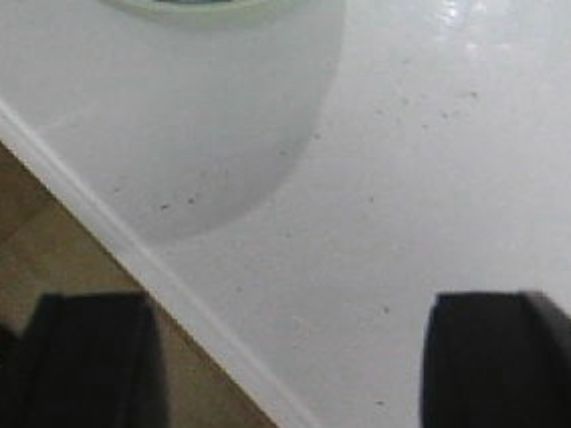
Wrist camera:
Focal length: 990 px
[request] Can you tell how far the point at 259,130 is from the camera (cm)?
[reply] Roughly 34.7 cm.
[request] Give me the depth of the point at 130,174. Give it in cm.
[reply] Roughly 34.2 cm.
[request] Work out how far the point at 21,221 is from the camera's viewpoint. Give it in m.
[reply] Roughly 1.061 m.
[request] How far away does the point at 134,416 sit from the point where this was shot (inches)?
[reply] Roughly 3.7 in.
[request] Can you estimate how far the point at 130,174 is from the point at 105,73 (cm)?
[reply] Roughly 3.9 cm.
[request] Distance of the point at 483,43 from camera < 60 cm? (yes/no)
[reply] Yes.
